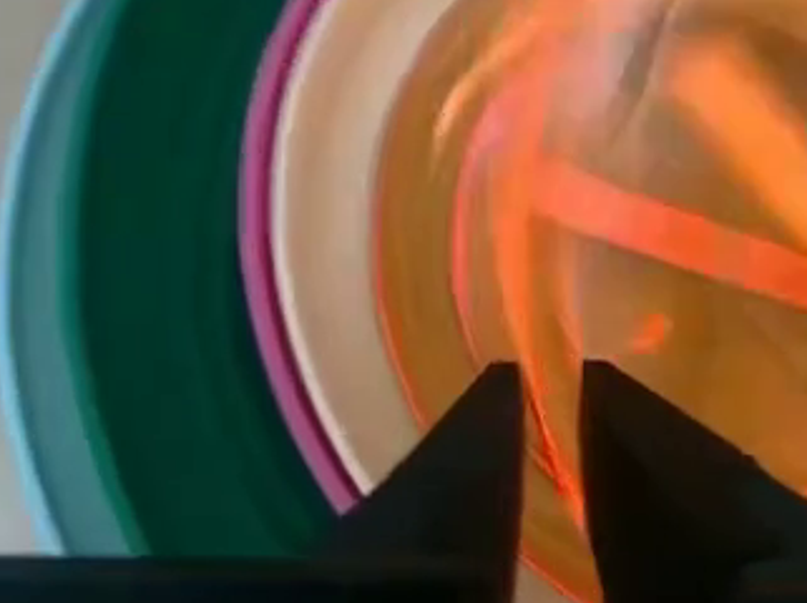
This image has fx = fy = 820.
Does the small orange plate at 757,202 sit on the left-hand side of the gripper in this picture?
no
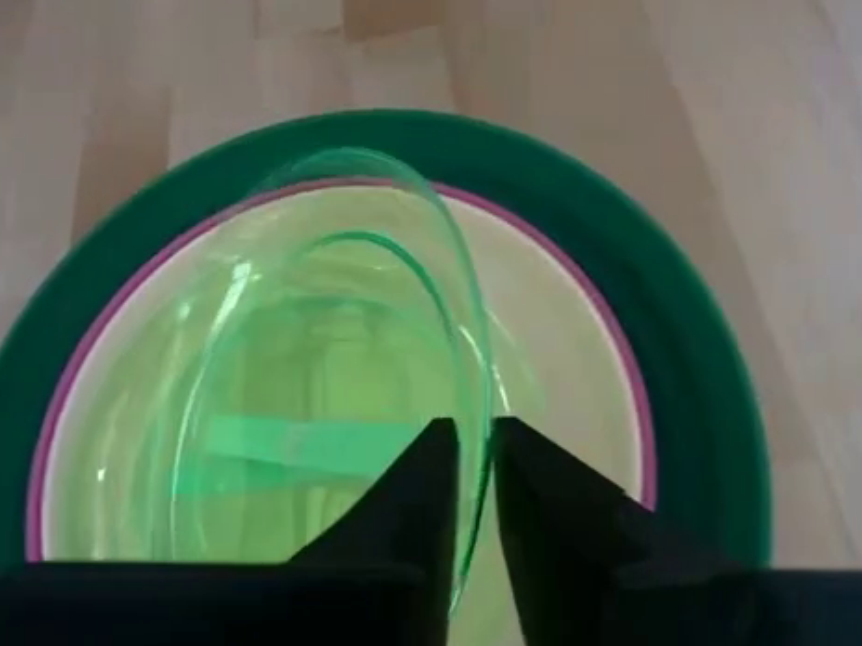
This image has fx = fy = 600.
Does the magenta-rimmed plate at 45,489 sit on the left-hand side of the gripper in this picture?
yes
